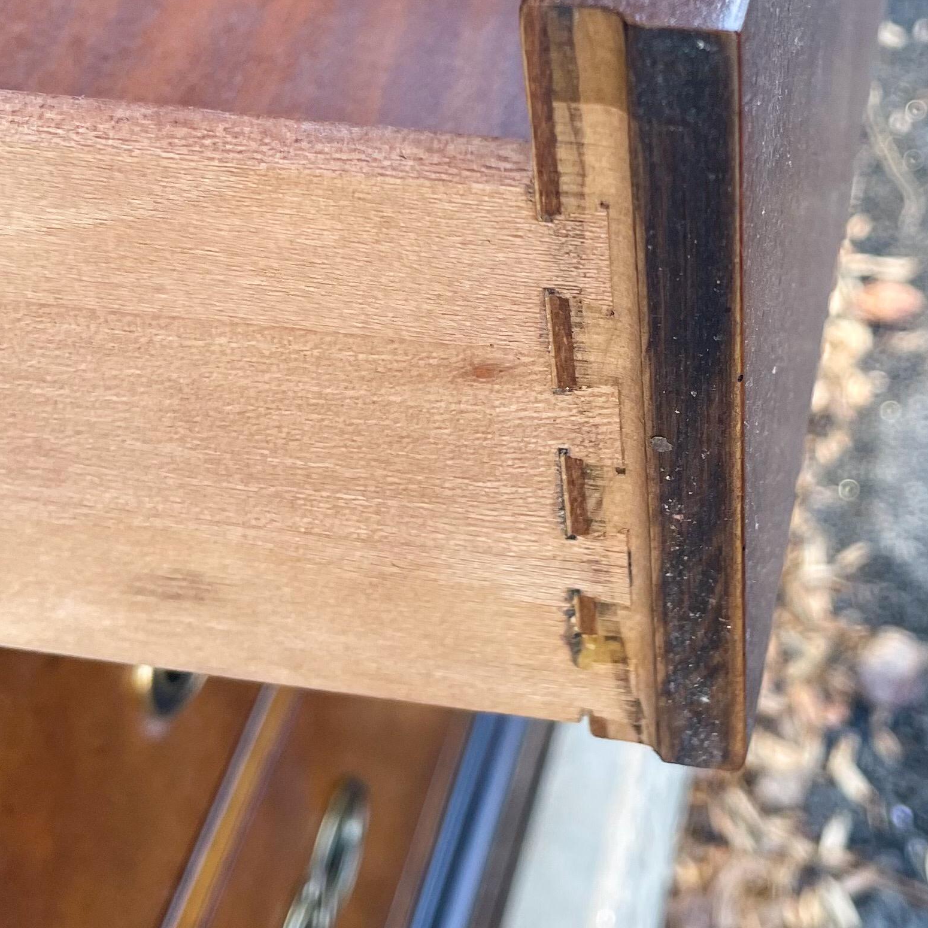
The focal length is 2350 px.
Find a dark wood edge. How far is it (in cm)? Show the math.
Pixel: (694, 384)
Edge pixels: (680, 36), (707, 760)
Span in the image = √((707 - 680)² + (760 - 36)²) = 725 px
Actual span ≈ 10.7 cm
Distance = focal length × actual span / span in the image = 2350 × 10.7 / 725 = 34.7 cm
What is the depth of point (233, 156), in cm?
35.2
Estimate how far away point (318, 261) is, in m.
0.36
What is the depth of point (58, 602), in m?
0.42
